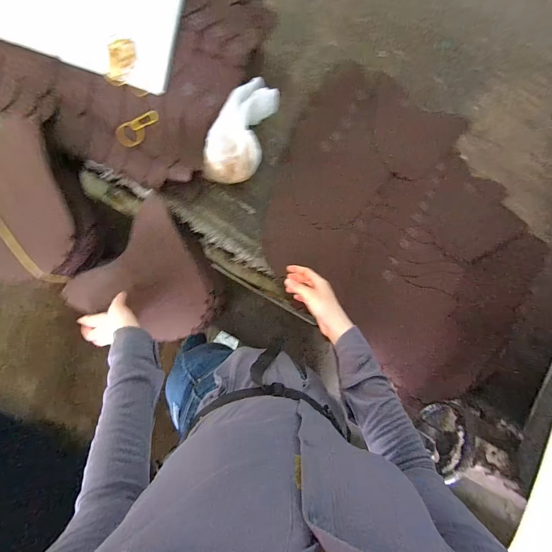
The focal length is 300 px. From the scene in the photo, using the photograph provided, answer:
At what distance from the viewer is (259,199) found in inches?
26.39

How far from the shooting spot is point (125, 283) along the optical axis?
58.3 centimetres

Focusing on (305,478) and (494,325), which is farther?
(494,325)

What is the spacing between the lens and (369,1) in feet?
2.333

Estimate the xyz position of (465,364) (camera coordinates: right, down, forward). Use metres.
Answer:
(0.449, 0.209, 0.707)

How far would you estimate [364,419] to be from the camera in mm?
451

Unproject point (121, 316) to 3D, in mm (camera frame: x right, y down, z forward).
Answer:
(-265, 69, 510)

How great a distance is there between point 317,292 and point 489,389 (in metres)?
0.494

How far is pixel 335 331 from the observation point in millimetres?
495

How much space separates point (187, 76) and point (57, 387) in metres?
1.323

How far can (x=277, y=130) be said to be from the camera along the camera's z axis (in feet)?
2.286

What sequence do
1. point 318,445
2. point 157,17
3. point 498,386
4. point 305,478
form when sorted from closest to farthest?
point 305,478
point 318,445
point 157,17
point 498,386

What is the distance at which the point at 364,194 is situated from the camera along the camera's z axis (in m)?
0.670

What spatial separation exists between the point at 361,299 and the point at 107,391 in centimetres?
50.8

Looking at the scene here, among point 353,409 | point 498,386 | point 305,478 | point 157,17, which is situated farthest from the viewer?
point 498,386

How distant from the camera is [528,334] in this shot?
2.077 ft

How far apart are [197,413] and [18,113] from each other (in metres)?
0.605

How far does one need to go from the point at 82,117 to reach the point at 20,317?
1057 millimetres

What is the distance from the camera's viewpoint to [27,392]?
1206mm

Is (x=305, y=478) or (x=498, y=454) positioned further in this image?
(x=498, y=454)

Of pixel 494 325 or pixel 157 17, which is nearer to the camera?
pixel 157 17

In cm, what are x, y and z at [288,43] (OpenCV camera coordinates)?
(2.8, -54.6, 69.6)

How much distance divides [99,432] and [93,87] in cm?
59.1
